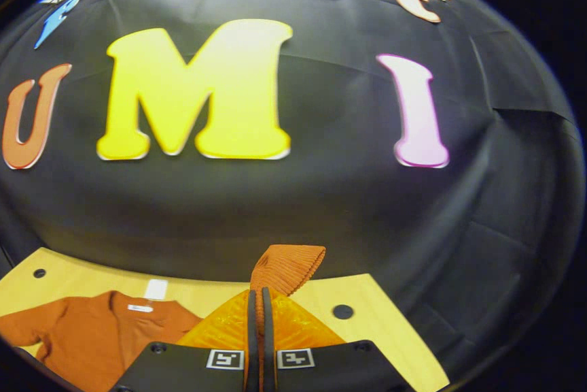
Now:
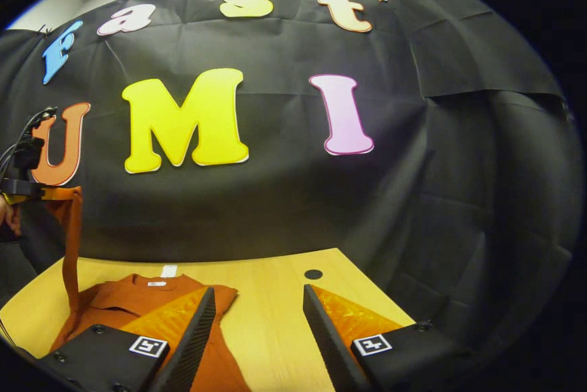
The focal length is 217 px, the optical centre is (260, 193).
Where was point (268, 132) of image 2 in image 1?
[322, 118]
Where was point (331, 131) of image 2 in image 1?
[404, 131]
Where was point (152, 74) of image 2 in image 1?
[155, 24]
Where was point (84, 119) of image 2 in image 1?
[60, 84]
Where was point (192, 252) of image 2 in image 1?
[187, 268]
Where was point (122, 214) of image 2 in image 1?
[96, 215]
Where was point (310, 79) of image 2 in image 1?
[379, 57]
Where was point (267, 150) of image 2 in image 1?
[317, 144]
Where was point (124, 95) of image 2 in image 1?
[110, 50]
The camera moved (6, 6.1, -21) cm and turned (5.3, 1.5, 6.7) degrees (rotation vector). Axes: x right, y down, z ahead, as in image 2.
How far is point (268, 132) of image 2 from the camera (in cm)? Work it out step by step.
Same point in image 1: (322, 118)
Lens distortion: too large to triangulate
Depth by eye ~ 59.0 cm
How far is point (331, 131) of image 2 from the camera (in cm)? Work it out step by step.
Same point in image 1: (404, 131)
Lens distortion: too large to triangulate
Depth by eye ~ 60.6 cm
